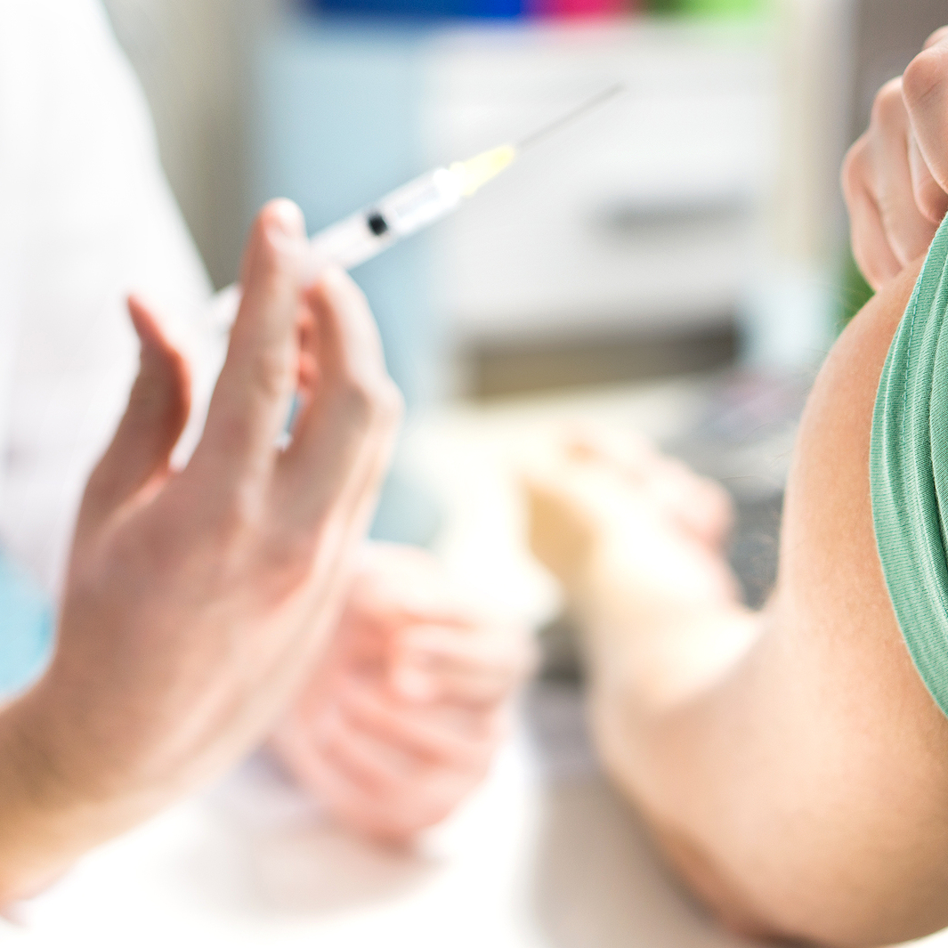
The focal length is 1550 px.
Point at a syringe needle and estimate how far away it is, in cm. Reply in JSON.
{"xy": [570, 116], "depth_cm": 39.3}
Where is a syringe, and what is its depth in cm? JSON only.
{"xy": [408, 209], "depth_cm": 40.7}
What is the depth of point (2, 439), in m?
0.494
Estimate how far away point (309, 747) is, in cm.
47.0
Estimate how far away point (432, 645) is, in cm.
46.5
